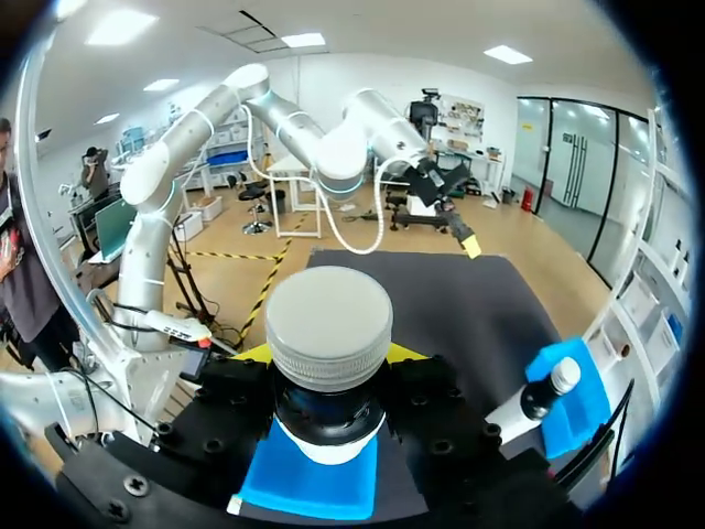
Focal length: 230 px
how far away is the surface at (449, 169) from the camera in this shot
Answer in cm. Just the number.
365.0
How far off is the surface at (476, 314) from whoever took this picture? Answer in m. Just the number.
0.480
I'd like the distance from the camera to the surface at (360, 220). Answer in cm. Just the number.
267.5
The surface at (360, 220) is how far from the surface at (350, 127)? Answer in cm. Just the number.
230.8
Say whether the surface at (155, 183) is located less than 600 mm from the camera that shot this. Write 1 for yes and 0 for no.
1
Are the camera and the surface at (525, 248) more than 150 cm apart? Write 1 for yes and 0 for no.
1
